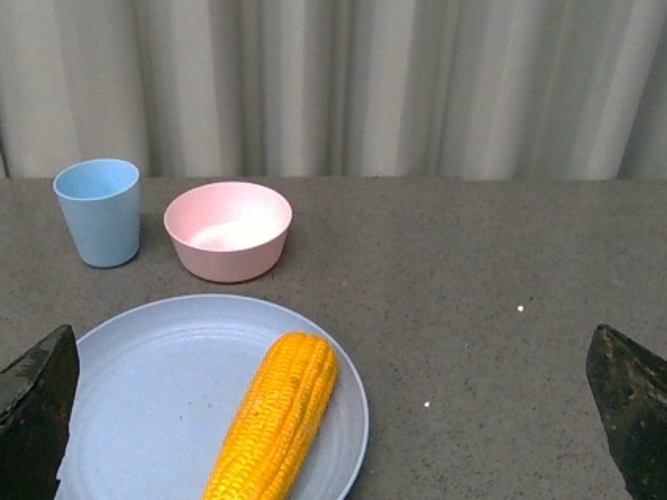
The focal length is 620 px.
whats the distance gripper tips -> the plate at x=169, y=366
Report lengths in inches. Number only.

15.3

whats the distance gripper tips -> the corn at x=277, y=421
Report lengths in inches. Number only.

11.5

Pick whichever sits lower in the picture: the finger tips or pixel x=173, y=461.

pixel x=173, y=461

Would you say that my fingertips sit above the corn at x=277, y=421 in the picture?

yes

